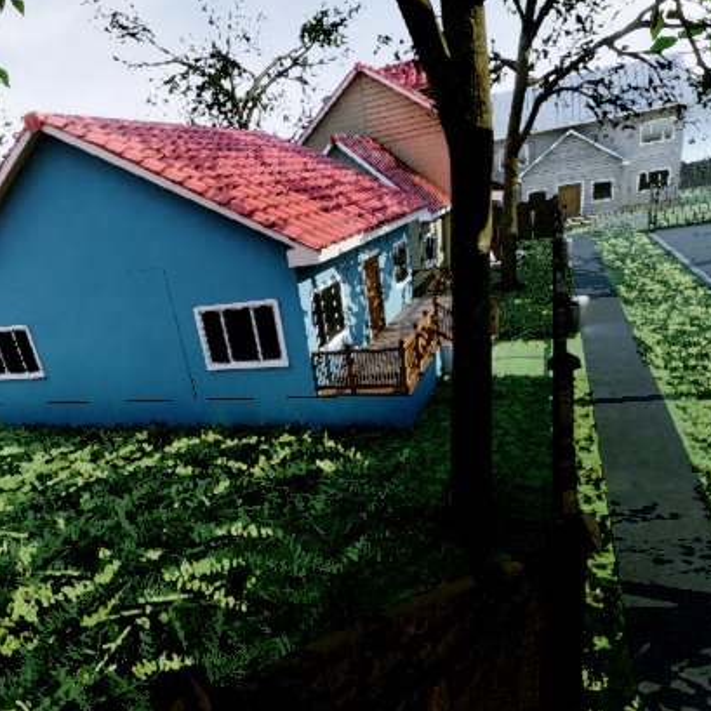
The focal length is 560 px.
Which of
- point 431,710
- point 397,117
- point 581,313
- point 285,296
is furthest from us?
point 397,117

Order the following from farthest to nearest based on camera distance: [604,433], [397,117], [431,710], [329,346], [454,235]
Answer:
[397,117]
[329,346]
[604,433]
[454,235]
[431,710]

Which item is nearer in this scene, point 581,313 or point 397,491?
point 397,491

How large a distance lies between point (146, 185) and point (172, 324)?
2.81m

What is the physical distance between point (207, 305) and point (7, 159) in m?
5.22

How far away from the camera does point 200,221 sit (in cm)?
1128

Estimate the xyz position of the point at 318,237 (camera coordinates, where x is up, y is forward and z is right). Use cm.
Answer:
(220, 1106, -75)

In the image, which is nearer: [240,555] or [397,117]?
[240,555]

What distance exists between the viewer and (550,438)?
34.0ft

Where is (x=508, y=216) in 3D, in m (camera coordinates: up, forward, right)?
(4.99, 22.30, 5.54)

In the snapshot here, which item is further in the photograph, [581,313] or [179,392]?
[581,313]

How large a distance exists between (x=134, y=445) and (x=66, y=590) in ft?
17.4

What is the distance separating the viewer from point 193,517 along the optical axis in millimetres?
8723

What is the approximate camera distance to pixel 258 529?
8.11 meters

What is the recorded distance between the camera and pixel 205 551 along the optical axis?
8.12 meters

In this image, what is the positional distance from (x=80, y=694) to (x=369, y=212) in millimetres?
12463

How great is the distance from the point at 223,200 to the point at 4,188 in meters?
5.55

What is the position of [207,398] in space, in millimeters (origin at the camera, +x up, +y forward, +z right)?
(-1018, 12525, -3428)

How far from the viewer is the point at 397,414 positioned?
11262 mm

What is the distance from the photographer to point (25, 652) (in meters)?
5.99

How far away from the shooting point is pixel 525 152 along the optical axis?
4436 cm

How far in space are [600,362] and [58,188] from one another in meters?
12.9

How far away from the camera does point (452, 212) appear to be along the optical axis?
6870 millimetres
